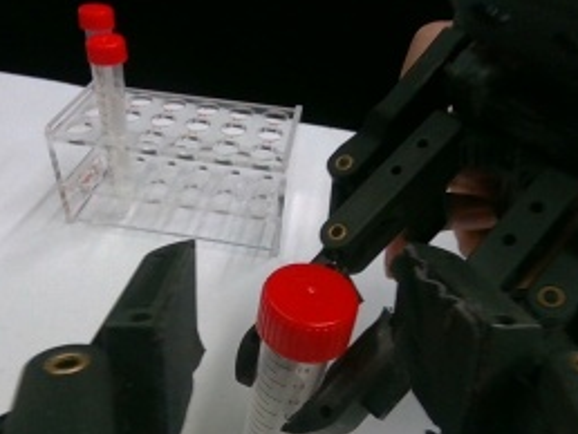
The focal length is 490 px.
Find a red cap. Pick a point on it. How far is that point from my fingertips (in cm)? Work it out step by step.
Where the fingertips would meet: pixel (297, 292), depth ≈ 11.2 cm
Red cap: pixel (310, 296), depth ≈ 10.3 cm
Forward = object depth − fingertip depth = 10.3 − 11.2 = -0.9 cm
Right of the fingertips ≈ 0.2 cm
Down from the fingertips ≈ 0.0 cm
Straight-line distance = √(forward² + right² + down²) = √((-0.9)² + 0.2² + 0.0²) = 0.9 cm
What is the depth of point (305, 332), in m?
0.098
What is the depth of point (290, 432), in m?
0.119
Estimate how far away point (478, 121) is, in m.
0.133
